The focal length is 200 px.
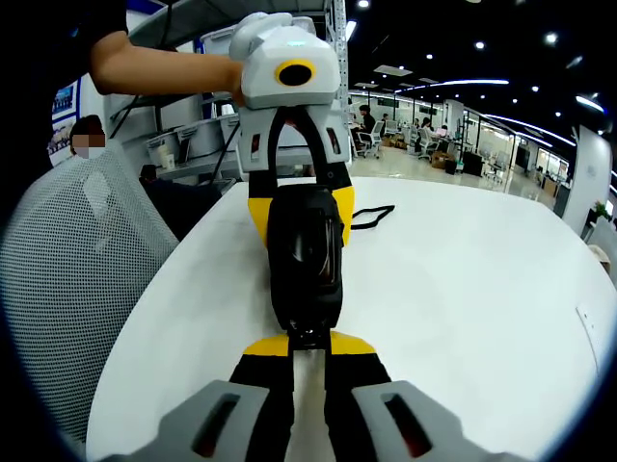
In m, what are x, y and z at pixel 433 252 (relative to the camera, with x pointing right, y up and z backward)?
(0.142, -0.017, -0.210)

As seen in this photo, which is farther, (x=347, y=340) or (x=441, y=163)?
(x=441, y=163)

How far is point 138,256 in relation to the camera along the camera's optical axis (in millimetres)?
189

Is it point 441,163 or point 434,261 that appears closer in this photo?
point 434,261

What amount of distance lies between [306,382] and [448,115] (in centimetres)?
677.5

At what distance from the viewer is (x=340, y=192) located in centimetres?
15.9

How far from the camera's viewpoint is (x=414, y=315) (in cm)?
14.4

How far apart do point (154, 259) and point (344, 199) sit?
250mm

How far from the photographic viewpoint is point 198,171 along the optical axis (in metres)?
0.888

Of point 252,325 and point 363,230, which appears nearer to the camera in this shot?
point 252,325

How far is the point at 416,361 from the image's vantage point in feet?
0.361

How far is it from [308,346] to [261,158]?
0.451 ft

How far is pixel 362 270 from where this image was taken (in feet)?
0.631

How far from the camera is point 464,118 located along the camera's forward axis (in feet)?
11.606

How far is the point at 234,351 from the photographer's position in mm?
122

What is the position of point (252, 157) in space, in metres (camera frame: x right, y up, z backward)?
(-0.048, 0.064, -0.147)

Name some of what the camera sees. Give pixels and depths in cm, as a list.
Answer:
- case (305, 255): 11.1 cm

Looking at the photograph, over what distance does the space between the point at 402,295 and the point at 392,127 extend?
630.5 centimetres
